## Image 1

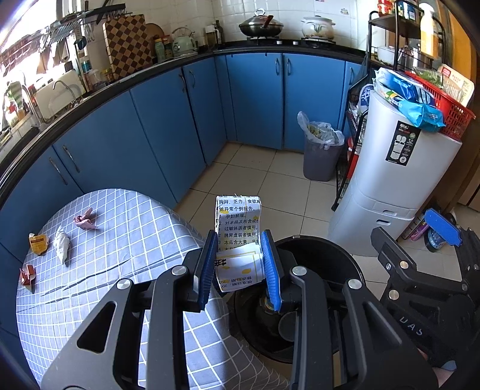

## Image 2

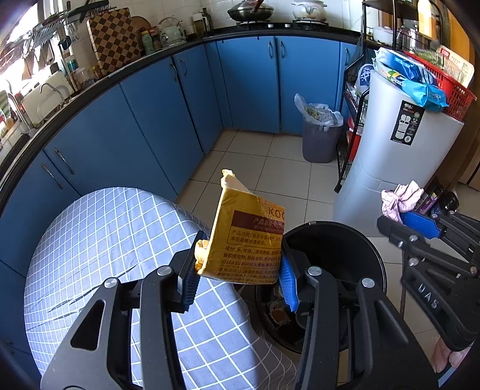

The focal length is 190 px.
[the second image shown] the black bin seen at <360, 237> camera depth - 26.4 centimeters
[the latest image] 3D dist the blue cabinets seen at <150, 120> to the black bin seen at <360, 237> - 86.3 centimeters
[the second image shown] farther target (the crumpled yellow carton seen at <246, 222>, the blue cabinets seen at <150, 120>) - The blue cabinets
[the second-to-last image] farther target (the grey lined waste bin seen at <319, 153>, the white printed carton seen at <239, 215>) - The grey lined waste bin
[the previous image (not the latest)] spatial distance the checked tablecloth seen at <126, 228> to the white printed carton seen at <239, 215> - 25.1 centimeters
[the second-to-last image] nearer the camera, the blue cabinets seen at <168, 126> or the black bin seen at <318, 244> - The black bin
